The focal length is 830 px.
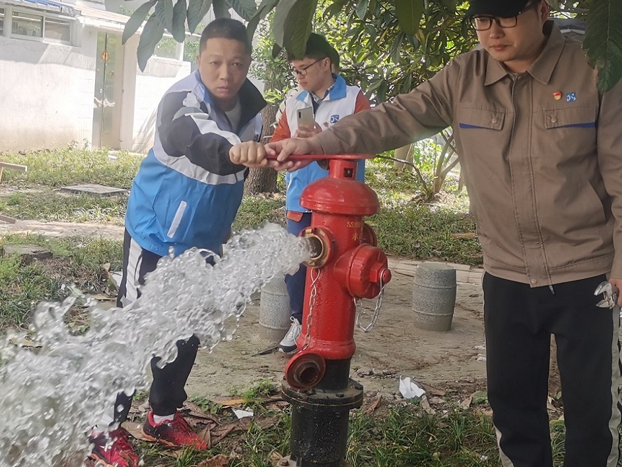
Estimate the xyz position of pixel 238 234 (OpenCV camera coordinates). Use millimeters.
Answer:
(-299, 2, 3411)

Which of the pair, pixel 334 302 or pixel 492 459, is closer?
pixel 334 302

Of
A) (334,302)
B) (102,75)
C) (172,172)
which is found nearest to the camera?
(334,302)

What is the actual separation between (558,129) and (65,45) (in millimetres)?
12354

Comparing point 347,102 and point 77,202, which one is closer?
point 347,102

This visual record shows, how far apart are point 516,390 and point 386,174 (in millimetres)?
10591

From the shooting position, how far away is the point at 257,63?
10.7 meters

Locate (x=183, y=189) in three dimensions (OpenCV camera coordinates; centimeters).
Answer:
(-42, -14, 272)

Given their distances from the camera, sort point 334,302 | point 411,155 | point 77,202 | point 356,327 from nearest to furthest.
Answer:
point 334,302 < point 356,327 < point 77,202 < point 411,155

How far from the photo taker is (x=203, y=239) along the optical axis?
282 cm

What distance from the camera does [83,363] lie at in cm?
289

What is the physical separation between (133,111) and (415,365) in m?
11.8

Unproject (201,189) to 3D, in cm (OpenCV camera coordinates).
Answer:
(-36, -14, 273)

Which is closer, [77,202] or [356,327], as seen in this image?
[356,327]

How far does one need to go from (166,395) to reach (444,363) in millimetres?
1748

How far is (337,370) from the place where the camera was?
6.78ft

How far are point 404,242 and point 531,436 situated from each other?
5.14 m

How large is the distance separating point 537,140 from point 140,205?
1.33 meters

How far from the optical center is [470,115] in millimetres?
2274

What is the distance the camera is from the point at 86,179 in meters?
10.6

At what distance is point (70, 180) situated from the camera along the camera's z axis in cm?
1039

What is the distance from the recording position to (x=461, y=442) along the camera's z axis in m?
3.01

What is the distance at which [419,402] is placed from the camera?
346cm
